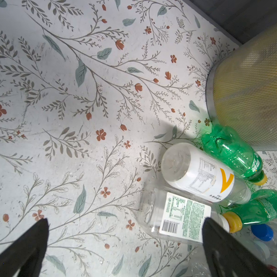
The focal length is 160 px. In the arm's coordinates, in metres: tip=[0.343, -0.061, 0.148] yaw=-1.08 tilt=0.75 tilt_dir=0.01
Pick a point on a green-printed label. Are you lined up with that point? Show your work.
Green-printed label: pixel (178, 216)
Going straight down, the gripper lands at: (84, 195)
Error right in the picture ≈ 0.130 m
Error up in the picture ≈ -0.031 m
Picture right, in the arm's axes = (cos(yaw), sin(yaw)) = (cos(-1.08), sin(-1.08)) = (0.471, -0.882)
Picture up, in the arm's axes = (-sin(yaw), cos(yaw)) = (0.882, 0.471)
Move = error right × picture right + error up × picture up = 0.130 × (0.471, -0.882) + (-0.031) × (0.882, 0.471) = (0.034, -0.129) m
Target = tip + move = (0.343, -0.061) + (0.034, -0.129) = (0.377, -0.190) m
Length of the move = √(0.034² + (-0.129)²) = 0.133 m
Lined up (within 0.02 m)? 0.133 ≥ 0.02, so no
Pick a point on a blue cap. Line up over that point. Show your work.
Blue cap: pixel (262, 232)
Going straight down, the gripper lands at: (84, 195)
Error right in the picture ≈ 0.343 m
Error up in the picture ≈ -0.084 m
Picture right, in the arm's axes = (cos(yaw), sin(yaw)) = (cos(-1.08), sin(-1.08)) = (0.471, -0.882)
Picture up, in the arm's axes = (-sin(yaw), cos(yaw)) = (0.882, 0.471)
Move = error right × picture right + error up × picture up = 0.343 × (0.471, -0.882) + (-0.084) × (0.882, 0.471) = (0.087, -0.342) m
Target = tip + move = (0.343, -0.061) + (0.087, -0.342) = (0.430, -0.403) m
Length of the move = √(0.087² + (-0.342)²) = 0.353 m
Already lined up (within 0.02 m)? 0.353 ≥ 0.02, so no
